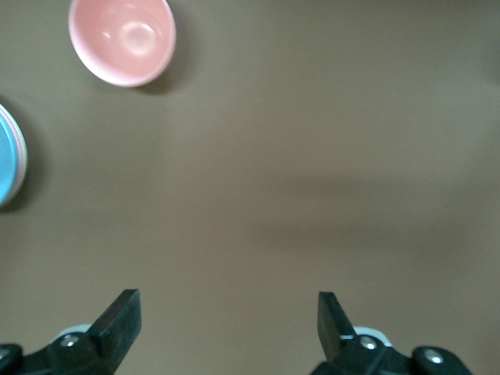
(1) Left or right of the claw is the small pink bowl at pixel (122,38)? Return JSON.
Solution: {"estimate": "left"}
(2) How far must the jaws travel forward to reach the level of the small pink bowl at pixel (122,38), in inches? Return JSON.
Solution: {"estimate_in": 11.9}
